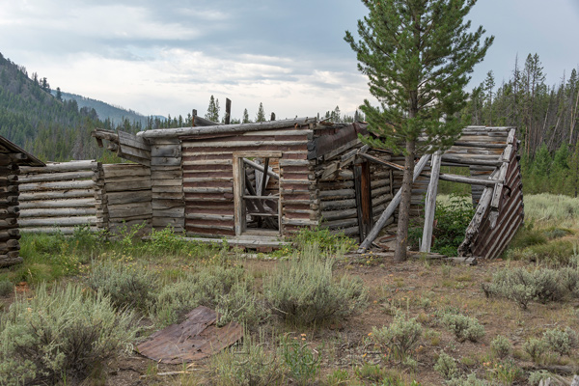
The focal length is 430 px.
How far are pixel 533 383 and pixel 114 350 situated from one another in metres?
3.91

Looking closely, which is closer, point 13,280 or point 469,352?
point 469,352

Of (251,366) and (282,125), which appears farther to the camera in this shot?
(282,125)

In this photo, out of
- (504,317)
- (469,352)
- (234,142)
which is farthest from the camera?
(234,142)

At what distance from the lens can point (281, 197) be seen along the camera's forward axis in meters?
11.2

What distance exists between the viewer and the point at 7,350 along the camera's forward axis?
12.2ft

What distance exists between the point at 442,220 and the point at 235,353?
31.2 feet

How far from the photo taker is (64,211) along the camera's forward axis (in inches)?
463

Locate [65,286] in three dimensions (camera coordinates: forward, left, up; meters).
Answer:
(6.68, 3.50, -1.45)

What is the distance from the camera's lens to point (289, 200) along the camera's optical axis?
435 inches

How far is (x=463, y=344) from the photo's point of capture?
16.2ft

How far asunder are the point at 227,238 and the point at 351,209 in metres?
3.58

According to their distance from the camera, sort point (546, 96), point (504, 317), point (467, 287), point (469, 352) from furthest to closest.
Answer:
point (546, 96) > point (467, 287) > point (504, 317) > point (469, 352)

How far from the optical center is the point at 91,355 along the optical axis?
3975mm

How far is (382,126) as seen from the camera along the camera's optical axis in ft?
29.4

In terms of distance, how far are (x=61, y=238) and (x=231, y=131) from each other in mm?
5012

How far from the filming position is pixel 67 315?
394 centimetres

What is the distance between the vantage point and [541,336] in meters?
5.07

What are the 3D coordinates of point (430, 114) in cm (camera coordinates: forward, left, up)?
(877, -289, 161)

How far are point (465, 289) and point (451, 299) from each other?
2.82 feet

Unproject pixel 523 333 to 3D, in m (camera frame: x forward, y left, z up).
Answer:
(5.16, -2.82, -1.69)

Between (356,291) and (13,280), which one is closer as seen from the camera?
(356,291)

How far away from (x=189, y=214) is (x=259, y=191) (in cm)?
366
